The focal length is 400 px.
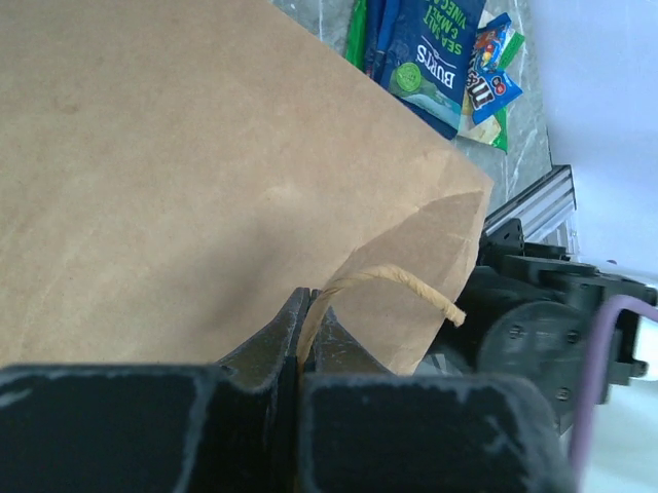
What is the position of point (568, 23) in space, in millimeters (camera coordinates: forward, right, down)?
(646, 390, -368)

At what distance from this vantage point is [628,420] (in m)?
1.065

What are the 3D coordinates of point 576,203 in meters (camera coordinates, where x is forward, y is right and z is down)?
(0.786, 0.489, -0.090)

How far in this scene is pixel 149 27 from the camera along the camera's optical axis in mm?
182

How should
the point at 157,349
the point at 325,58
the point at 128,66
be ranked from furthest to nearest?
the point at 325,58 > the point at 128,66 > the point at 157,349

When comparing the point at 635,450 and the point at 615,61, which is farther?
the point at 635,450

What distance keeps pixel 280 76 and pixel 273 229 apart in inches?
3.06

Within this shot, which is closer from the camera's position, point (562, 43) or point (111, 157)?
point (111, 157)

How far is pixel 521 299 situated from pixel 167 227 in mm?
156

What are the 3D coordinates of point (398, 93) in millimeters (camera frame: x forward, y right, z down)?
(435, 76, -169)

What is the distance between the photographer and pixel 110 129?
0.546ft

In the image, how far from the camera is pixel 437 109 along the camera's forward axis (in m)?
0.465

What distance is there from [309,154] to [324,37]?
31.0 cm

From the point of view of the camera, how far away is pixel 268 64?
0.630ft

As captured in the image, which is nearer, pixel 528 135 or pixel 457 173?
pixel 457 173

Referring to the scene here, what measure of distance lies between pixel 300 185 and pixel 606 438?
4.411 ft

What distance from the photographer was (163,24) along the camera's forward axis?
184mm

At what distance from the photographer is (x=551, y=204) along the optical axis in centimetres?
73.4

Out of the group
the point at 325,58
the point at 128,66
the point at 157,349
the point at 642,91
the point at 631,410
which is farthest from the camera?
the point at 631,410

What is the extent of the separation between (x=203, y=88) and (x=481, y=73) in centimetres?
42.9

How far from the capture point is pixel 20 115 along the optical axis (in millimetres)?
163

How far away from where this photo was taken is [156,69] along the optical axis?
0.580ft

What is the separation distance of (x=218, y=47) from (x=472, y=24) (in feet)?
1.394
